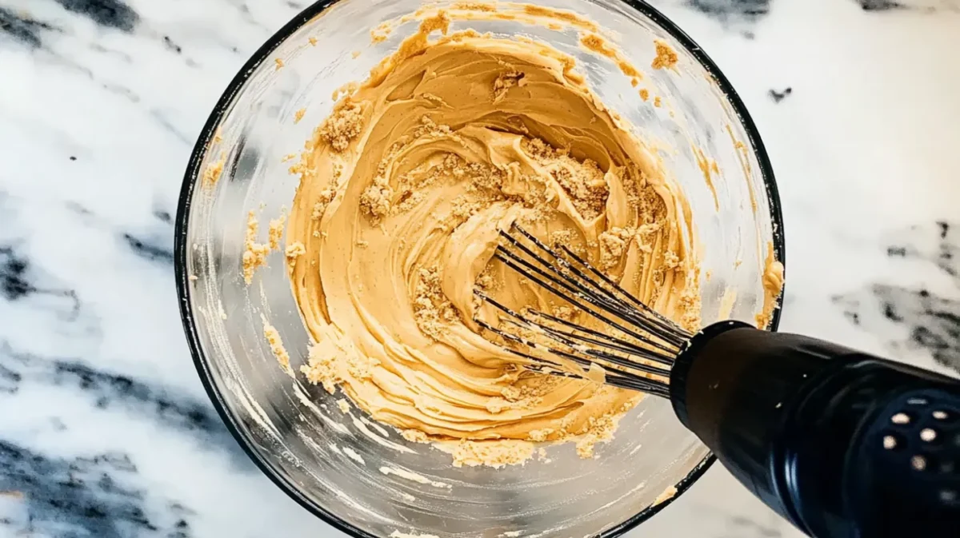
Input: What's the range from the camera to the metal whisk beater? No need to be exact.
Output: 40 cm
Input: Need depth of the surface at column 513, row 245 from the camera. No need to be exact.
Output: 43 cm
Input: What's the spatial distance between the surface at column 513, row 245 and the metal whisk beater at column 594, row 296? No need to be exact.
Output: 5 cm
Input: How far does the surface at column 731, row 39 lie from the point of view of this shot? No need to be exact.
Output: 42 cm
